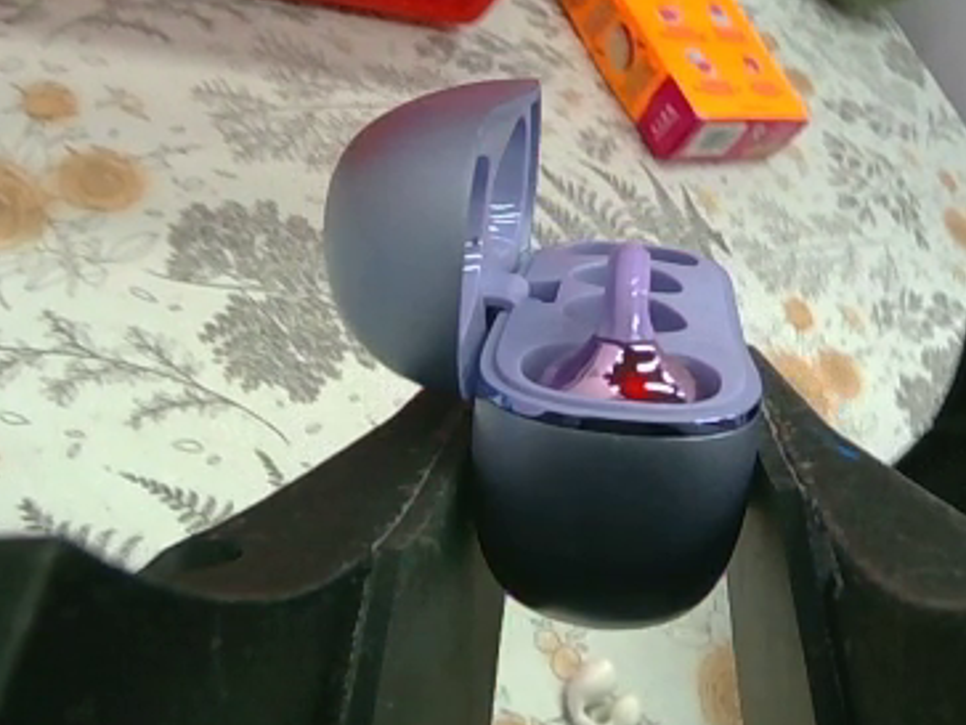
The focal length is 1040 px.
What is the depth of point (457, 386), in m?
0.097
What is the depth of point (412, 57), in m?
0.524
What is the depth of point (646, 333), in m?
0.102
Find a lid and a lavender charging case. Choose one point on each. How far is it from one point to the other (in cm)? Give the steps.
Lid: pixel (431, 187), depth ~ 8.8 cm
Lavender charging case: pixel (609, 500), depth ~ 9.0 cm
Offset across the image ~ 3.1 cm
Depth offset = 9.0 - 8.8 = 0.2 cm
Distance = sqrt(offset across the image**2 + depth offset**2) = sqrt(3.1**2 + 0.2**2) = 3.1 cm
